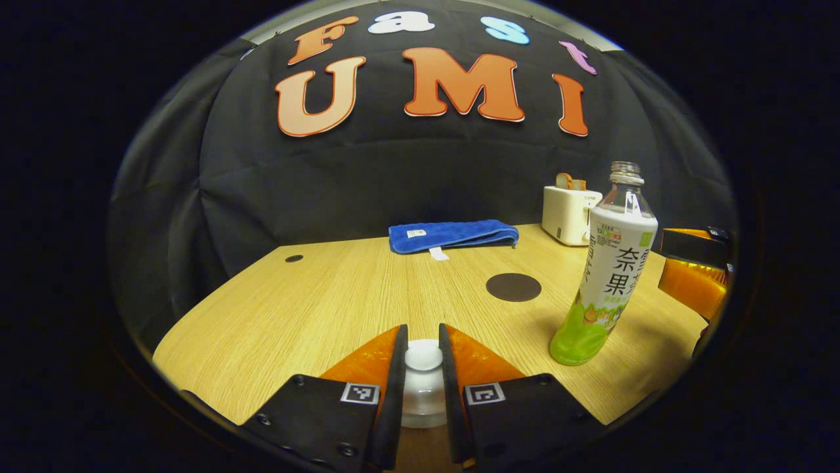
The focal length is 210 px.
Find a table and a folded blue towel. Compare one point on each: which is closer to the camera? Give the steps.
Table: at (328, 302), depth: about 31.9 cm
Folded blue towel: at (453, 235), depth: about 56.8 cm
Depths: 31.9 < 56.8
Closer to the camera: table
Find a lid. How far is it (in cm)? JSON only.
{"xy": [423, 357], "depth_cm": 10.5}
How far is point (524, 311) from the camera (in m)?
0.259
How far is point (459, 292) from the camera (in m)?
0.337
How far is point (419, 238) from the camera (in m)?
0.579
